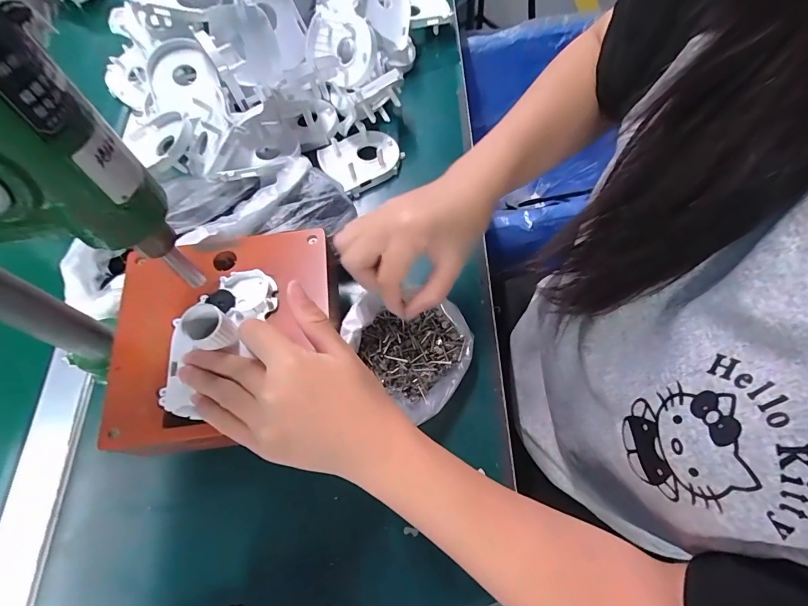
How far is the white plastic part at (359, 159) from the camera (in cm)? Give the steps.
Edge pixels: (330, 177), (396, 141)
Physical span ~ 7.8 cm
Span in the image = sqrt((396 - 330)**2 + (177 - 141)**2) = 75 px
Focal length ~ 390 px
Depth = focal length * physical span / span in the image = 390 * 7.8 / 75 = 40.6 cm
